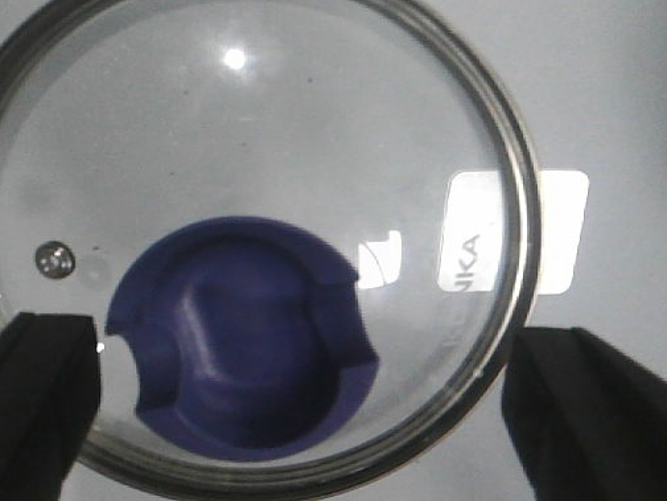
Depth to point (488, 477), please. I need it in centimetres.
23.4 cm.
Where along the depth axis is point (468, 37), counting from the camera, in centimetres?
18.0 cm, roughly.
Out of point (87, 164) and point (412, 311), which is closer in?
The nearer one is point (87, 164).
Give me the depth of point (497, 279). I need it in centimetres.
It's roughly 20.7 cm from the lens.
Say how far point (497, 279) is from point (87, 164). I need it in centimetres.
About 12.8 cm, straight-line.
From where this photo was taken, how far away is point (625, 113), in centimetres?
It's 19.2 cm away.
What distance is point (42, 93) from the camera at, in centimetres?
It's about 17.2 cm away.
